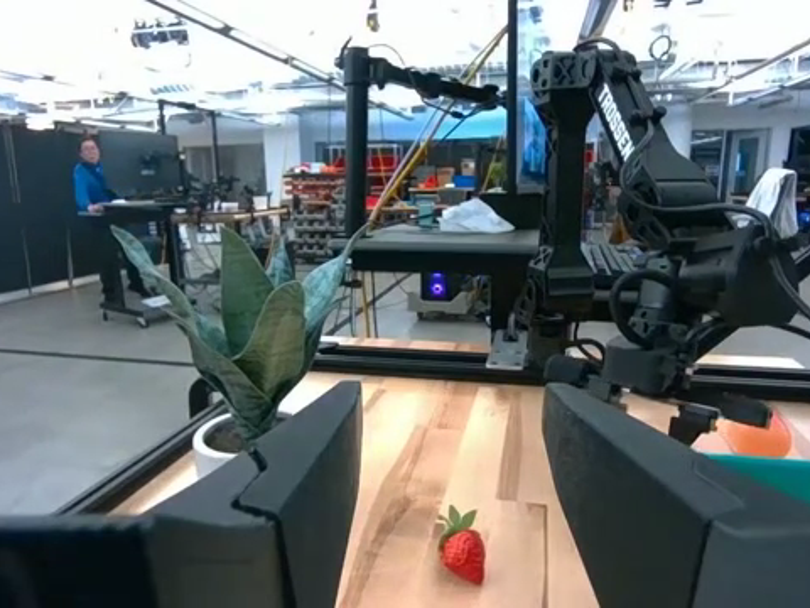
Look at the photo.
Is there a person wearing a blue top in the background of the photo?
Yes, a person wearing a blue top is visible in the background on the left.

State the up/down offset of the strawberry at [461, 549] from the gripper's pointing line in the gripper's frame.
down by 21.3 centimetres

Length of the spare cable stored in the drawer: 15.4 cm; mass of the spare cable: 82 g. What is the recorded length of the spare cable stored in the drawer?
15.4 cm

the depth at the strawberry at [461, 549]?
about 35.4 centimetres

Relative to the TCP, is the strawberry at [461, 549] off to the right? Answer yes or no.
yes

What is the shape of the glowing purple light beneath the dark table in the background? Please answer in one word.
Round

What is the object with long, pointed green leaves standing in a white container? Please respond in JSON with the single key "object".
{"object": "potted plant"}

